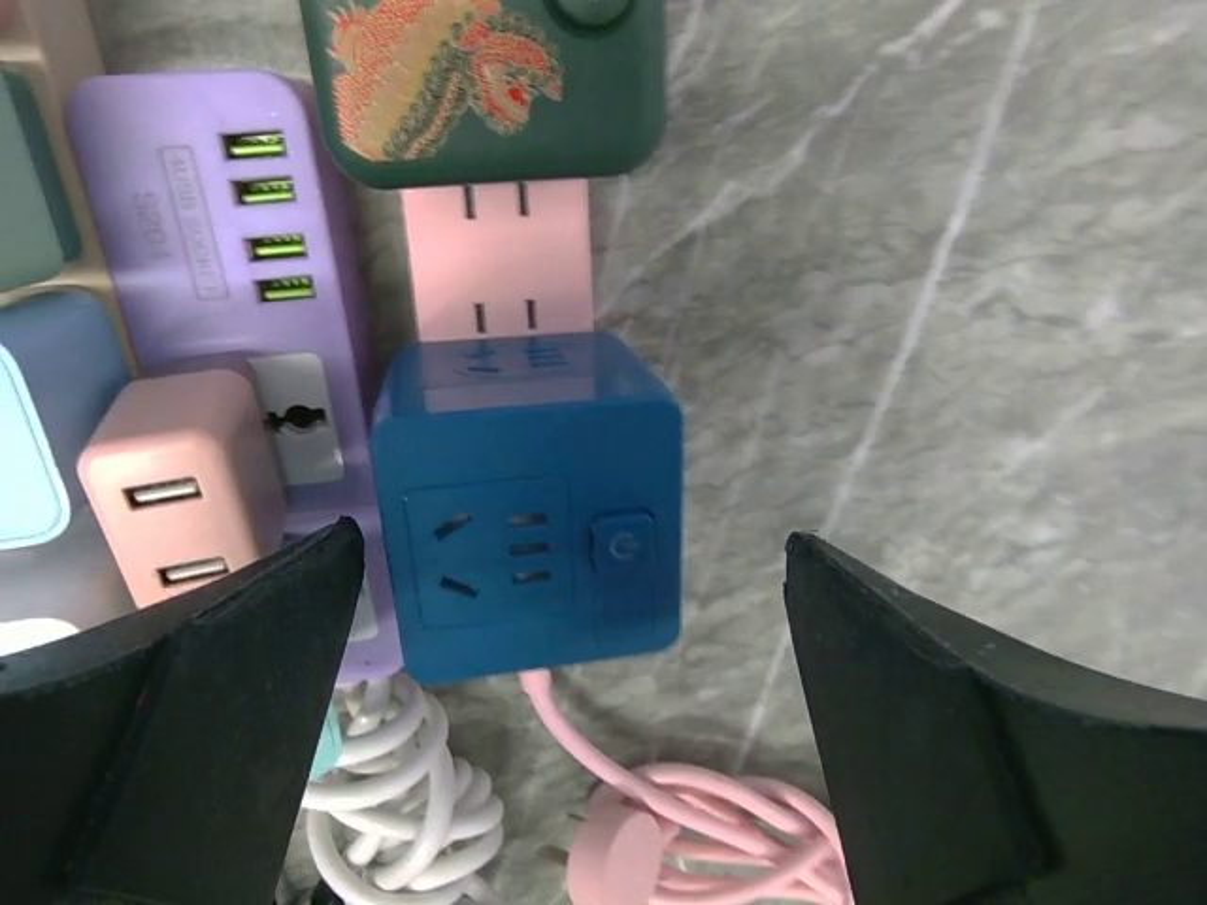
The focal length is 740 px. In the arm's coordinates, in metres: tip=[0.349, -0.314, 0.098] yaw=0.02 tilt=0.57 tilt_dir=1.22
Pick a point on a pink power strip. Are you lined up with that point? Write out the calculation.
Pink power strip: at (502, 264)
Where the gripper would land: (571, 545)
Error right in the image: about -0.006 m
Error up in the image: about 0.049 m
Image right, in the arm's axes = (cos(yaw), sin(yaw)) = (cos(0.02), sin(0.02)) = (1.000, 0.020)
Image up, in the arm's axes = (-sin(yaw), cos(yaw)) = (-0.020, 1.000)
Move = error right * image right + error up * image up = -0.006 * (1.000, 0.020) + 0.049 * (-0.020, 1.000) = (-0.007, 0.049) m
Goal = tip + move = (0.349, -0.314) + (-0.007, 0.049) = (0.342, -0.265) m
Distance to move = sqrt((-0.007)^2 + 0.049^2) = 0.049 m
Lined up (within 0.02 m)? 0.049 >= 0.02, so no
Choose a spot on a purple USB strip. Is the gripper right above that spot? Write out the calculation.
Purple USB strip: at (198, 208)
Where the gripper would land: (571, 545)
Error right in the image: about -0.073 m
Error up in the image: about 0.063 m
Image right, in the arm's axes = (cos(yaw), sin(yaw)) = (cos(0.02), sin(0.02)) = (1.000, 0.020)
Image up, in the arm's axes = (-sin(yaw), cos(yaw)) = (-0.020, 1.000)
Move = error right * image right + error up * image up = -0.073 * (1.000, 0.020) + 0.063 * (-0.020, 1.000) = (-0.074, 0.062) m
Goal = tip + move = (0.349, -0.314) + (-0.074, 0.062) = (0.275, -0.252) m
Distance to move = sqrt((-0.074)^2 + 0.062^2) = 0.097 m
Lined up (within 0.02 m)? 0.097 >= 0.02, so no
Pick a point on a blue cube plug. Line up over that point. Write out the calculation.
Blue cube plug: at (525, 510)
Where the gripper would land: (571, 545)
Error right in the image: about -0.009 m
Error up in the image: about 0.009 m
Image right, in the arm's axes = (cos(yaw), sin(yaw)) = (cos(0.02), sin(0.02)) = (1.000, 0.020)
Image up, in the arm's axes = (-sin(yaw), cos(yaw)) = (-0.020, 1.000)
Move = error right * image right + error up * image up = -0.009 * (1.000, 0.020) + 0.009 * (-0.020, 1.000) = (-0.009, 0.009) m
Goal = tip + move = (0.349, -0.314) + (-0.009, 0.009) = (0.340, -0.305) m
Distance to move = sqrt((-0.009)^2 + 0.009^2) = 0.013 m
Lined up already (within 0.02 m)? 0.013 < 0.02, so yes
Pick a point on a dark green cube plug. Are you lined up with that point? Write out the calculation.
Dark green cube plug: at (481, 85)
Where the gripper would land: (571, 545)
Error right in the image: about -0.013 m
Error up in the image: about 0.082 m
Image right, in the arm's axes = (cos(yaw), sin(yaw)) = (cos(0.02), sin(0.02)) = (1.000, 0.020)
Image up, in the arm's axes = (-sin(yaw), cos(yaw)) = (-0.020, 1.000)
Move = error right * image right + error up * image up = -0.013 * (1.000, 0.020) + 0.082 * (-0.020, 1.000) = (-0.015, 0.082) m
Goal = tip + move = (0.349, -0.314) + (-0.015, 0.082) = (0.334, -0.232) m
Distance to move = sqrt((-0.015)^2 + 0.082^2) = 0.083 m
Lined up (within 0.02 m)? 0.083 >= 0.02, so no
